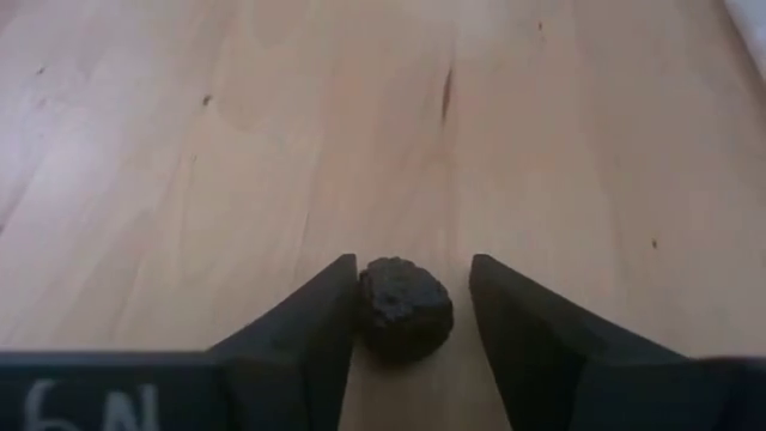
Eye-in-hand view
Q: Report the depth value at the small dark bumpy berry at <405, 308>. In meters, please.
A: The camera is 0.087 meters from the small dark bumpy berry at <405, 308>.
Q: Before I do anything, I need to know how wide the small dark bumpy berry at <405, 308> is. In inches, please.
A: 0.8 inches wide.
